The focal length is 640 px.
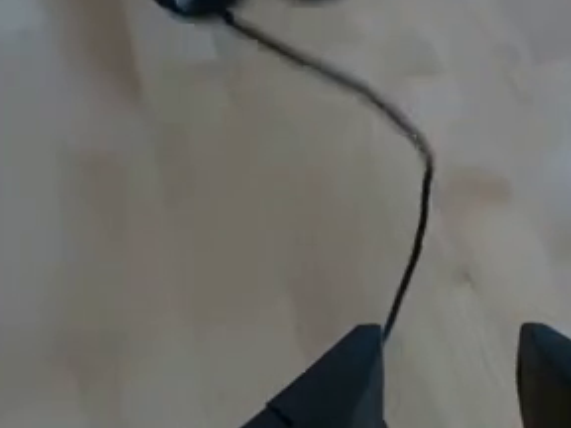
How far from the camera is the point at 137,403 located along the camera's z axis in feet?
0.832

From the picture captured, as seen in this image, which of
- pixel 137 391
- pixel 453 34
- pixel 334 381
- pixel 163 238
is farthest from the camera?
pixel 453 34

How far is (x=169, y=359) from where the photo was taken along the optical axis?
26.4 centimetres

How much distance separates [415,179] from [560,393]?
256mm

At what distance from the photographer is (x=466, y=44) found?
39.7 centimetres

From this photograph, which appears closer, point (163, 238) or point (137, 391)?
point (137, 391)

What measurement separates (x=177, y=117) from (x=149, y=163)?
32 millimetres

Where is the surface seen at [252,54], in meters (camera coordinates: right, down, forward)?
(-0.017, -0.089, 0.375)

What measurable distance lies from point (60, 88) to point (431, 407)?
0.240 metres

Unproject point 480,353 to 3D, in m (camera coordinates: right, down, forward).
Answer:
(0.085, 0.061, 0.271)

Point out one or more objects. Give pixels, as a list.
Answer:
- cord (423, 207)

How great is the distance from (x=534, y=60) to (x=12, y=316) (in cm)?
32.1

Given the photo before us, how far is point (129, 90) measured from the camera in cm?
35.1

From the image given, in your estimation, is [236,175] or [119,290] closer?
[119,290]

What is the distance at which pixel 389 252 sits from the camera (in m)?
0.301

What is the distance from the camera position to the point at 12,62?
356 mm

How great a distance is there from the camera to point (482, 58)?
39.0 cm

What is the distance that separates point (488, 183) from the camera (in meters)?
0.330
